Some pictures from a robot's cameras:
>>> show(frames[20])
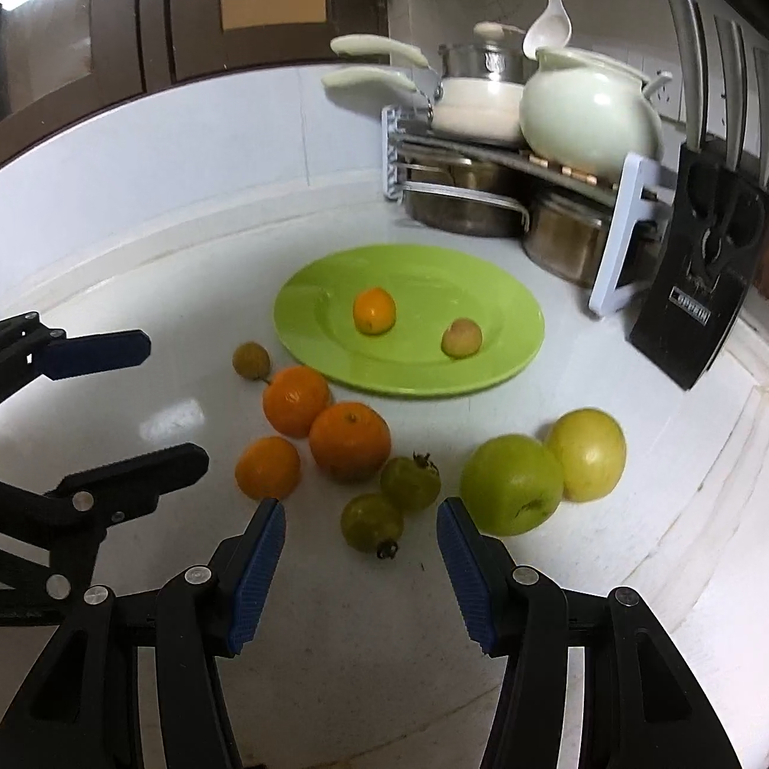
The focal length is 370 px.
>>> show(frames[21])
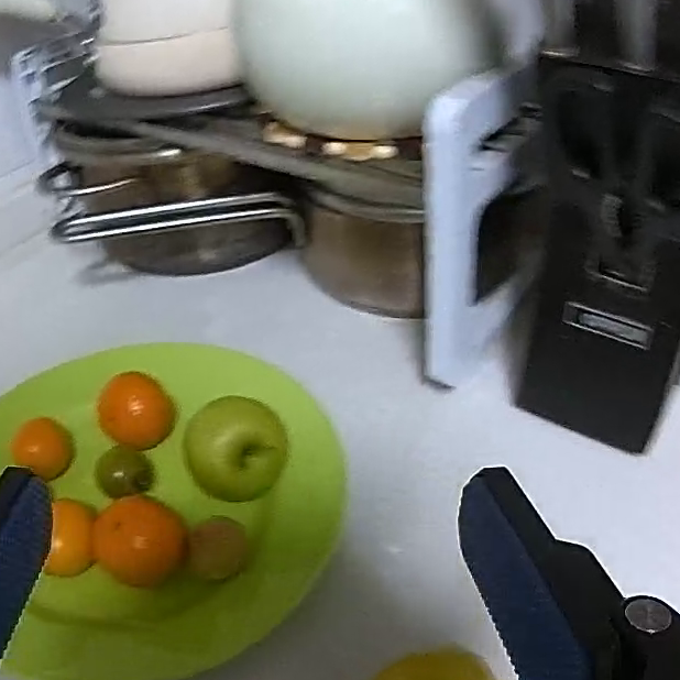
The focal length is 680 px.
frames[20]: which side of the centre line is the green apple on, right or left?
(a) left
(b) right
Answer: b
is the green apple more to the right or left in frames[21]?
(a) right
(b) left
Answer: b
